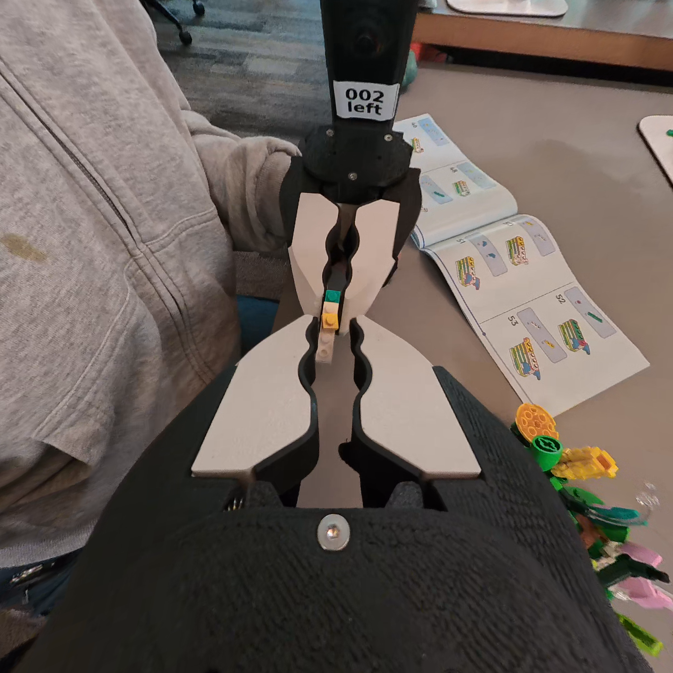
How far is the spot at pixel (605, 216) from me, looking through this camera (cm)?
31.9 cm
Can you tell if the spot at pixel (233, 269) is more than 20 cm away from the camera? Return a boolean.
true
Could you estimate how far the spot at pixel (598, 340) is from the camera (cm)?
26.1 cm
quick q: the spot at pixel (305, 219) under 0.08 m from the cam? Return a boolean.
false
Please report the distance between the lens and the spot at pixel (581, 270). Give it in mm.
290 mm
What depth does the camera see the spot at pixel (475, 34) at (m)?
0.401 m
